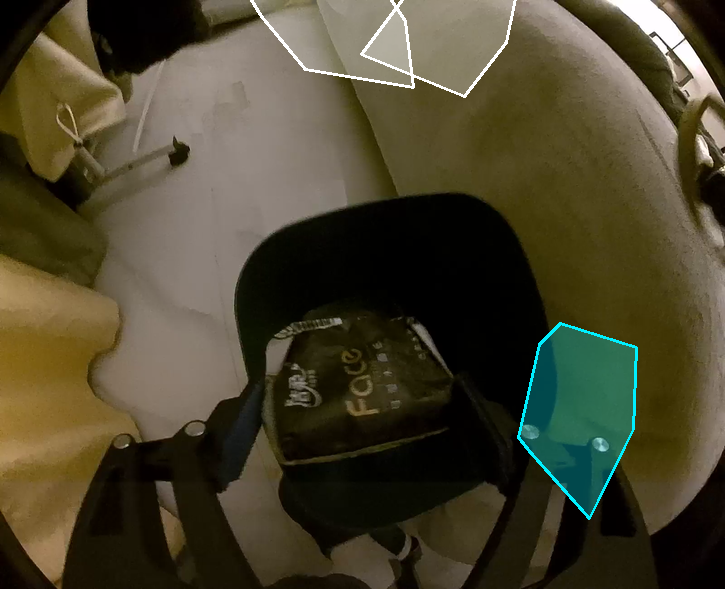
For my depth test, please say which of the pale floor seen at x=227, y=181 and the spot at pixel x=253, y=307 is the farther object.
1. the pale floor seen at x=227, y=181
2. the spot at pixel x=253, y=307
1
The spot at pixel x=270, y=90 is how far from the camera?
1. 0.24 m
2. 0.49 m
2
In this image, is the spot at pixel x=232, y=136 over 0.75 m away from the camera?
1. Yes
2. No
2
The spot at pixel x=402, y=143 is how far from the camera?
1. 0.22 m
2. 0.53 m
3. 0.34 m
3
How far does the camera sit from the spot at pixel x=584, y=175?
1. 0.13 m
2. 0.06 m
1
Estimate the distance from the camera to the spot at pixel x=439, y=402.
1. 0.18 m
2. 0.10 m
2
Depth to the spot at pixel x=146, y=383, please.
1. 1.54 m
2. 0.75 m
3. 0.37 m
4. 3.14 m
3
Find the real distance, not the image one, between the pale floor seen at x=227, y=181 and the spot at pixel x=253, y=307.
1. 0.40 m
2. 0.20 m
1
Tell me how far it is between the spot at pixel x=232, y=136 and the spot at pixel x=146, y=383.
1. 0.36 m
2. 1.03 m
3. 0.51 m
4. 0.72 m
3
